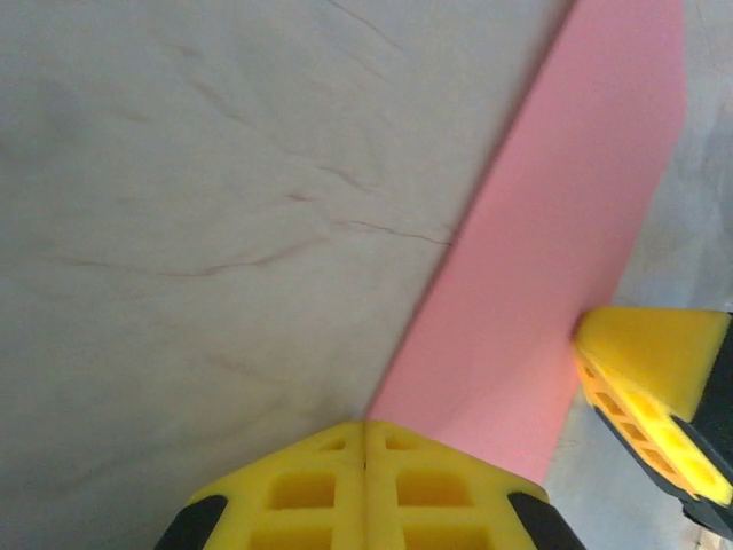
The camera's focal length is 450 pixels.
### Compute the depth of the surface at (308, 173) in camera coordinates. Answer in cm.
7.5 centimetres

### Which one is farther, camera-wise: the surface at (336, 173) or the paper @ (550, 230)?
the paper @ (550, 230)

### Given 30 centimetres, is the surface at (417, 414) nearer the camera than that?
yes

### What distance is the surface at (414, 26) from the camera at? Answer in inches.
3.3 inches

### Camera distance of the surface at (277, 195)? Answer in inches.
2.8 inches

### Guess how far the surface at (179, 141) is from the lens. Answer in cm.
6.1 centimetres

